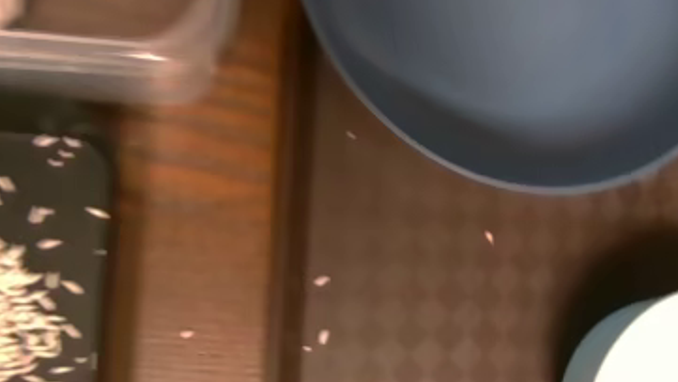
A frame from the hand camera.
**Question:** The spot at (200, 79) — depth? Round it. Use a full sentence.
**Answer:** From the lens, the spot at (200, 79) is about 26 cm away.

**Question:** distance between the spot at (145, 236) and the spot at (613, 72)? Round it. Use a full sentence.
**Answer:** The distance from the spot at (145, 236) to the spot at (613, 72) is 22 cm.

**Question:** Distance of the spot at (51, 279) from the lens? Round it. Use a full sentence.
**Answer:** In this image, the depth of the spot at (51, 279) is roughly 25 cm.

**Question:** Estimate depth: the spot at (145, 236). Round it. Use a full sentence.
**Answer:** The camera sees the spot at (145, 236) at a depth of 26 cm.

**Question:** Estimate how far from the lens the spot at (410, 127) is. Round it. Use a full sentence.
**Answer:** The spot at (410, 127) has a depth from the camera of 25 cm.

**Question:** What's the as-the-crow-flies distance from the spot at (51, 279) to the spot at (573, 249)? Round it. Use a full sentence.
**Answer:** A straight line from the spot at (51, 279) to the spot at (573, 249) would be 23 cm long.

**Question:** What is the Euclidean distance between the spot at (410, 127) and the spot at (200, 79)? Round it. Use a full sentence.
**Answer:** In the real scene, the spot at (410, 127) and the spot at (200, 79) are separated by 9 cm, point to point.

